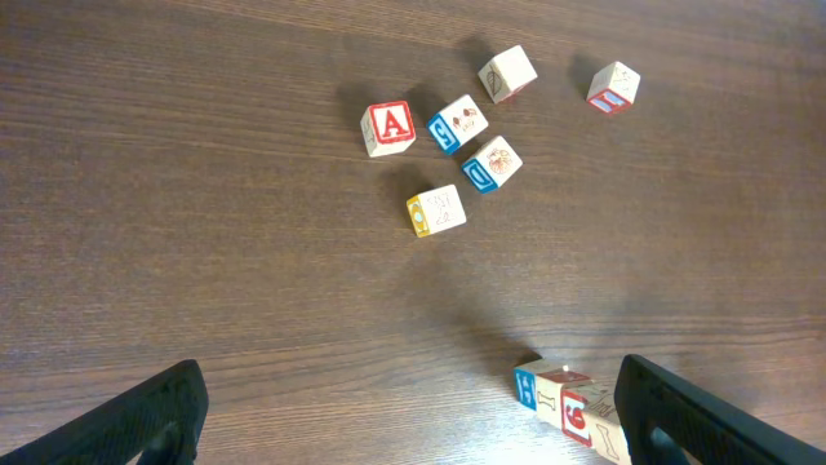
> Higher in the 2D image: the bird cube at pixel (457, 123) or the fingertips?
The bird cube at pixel (457, 123)
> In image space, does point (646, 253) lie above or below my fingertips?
Above
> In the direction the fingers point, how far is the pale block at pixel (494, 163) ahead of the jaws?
24.8cm
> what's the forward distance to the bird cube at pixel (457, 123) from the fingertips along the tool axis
25.6cm
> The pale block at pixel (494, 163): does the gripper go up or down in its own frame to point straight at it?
Down
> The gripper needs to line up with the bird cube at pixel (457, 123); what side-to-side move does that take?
Right: 3.3cm
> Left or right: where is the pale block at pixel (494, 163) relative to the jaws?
Right
